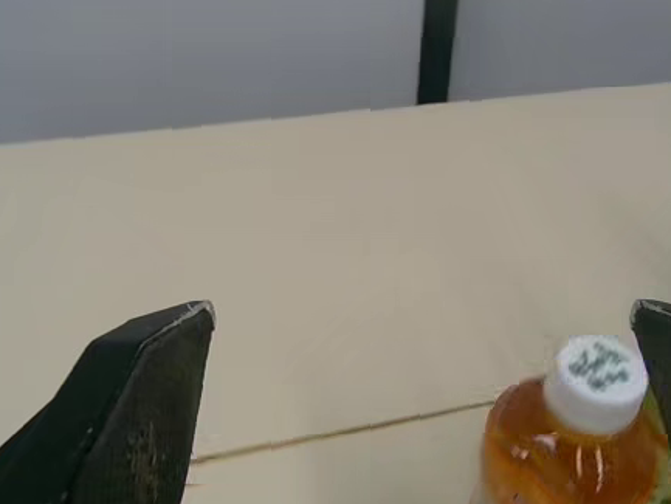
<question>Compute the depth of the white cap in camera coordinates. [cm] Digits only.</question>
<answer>19.0</answer>
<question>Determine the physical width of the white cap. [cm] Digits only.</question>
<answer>2.7</answer>
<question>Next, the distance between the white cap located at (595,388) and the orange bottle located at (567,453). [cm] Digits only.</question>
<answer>2.8</answer>
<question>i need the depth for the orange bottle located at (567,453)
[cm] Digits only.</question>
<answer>20.3</answer>
